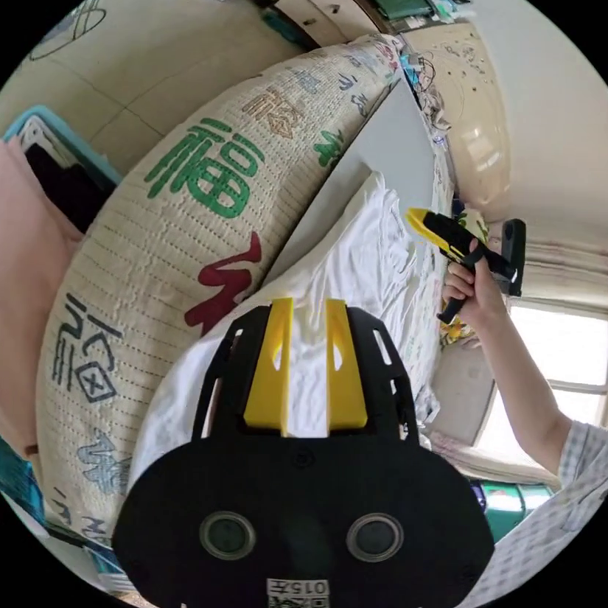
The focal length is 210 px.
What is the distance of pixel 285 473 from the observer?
44mm

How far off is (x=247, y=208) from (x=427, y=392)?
1575 mm

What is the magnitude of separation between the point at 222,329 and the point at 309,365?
5.90 inches

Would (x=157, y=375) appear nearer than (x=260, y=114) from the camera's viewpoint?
Yes

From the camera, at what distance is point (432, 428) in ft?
5.314

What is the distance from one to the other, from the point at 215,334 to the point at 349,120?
19.46 inches

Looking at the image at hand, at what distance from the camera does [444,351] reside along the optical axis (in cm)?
189.6

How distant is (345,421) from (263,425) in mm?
27

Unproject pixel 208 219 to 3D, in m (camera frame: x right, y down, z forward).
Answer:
(-0.096, -0.084, 0.185)

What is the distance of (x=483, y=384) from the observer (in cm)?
151.5

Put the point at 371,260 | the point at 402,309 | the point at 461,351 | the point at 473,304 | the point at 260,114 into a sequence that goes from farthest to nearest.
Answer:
the point at 461,351 > the point at 402,309 > the point at 371,260 > the point at 473,304 > the point at 260,114

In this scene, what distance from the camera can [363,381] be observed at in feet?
0.243

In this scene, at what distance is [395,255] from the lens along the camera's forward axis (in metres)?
0.486

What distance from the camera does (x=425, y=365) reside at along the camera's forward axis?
1130mm

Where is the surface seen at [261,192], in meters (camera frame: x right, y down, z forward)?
(-0.052, -0.133, 0.224)

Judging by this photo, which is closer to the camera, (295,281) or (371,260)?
(295,281)

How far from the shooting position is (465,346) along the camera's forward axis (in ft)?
5.598

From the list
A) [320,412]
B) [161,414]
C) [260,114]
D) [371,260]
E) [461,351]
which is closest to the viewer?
[161,414]

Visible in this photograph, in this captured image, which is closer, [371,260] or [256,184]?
[256,184]

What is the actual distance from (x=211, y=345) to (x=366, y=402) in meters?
0.169

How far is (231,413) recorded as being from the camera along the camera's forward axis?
6.3cm

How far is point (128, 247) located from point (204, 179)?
4.03 inches

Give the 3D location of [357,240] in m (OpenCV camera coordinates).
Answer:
(0.096, -0.113, 0.350)
